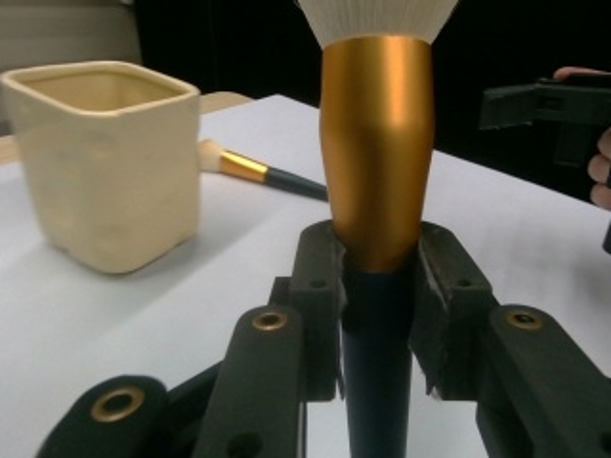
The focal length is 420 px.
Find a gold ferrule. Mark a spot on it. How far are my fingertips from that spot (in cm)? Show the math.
Where the fingertips would meet: pixel (369, 257), depth ≈ 11.4 cm
Gold ferrule: pixel (377, 119), depth ≈ 7.1 cm
Forward = object depth - fingertip depth = 7.1 - 11.4 = -4.3 cm
Right of the fingertips ≈ -0.2 cm
Down from the fingertips ≈ -2.6 cm
Total distance = √(forward² + right² + down²) = √((-4.3)² + (-0.2)² + (-2.6)²) = 5.0 cm
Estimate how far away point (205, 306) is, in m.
0.26
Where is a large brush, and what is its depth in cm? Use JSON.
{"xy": [375, 33], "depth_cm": 7.1}
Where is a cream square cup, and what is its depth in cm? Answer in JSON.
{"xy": [102, 115], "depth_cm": 20.2}
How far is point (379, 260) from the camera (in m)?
0.08
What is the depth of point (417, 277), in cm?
8.0
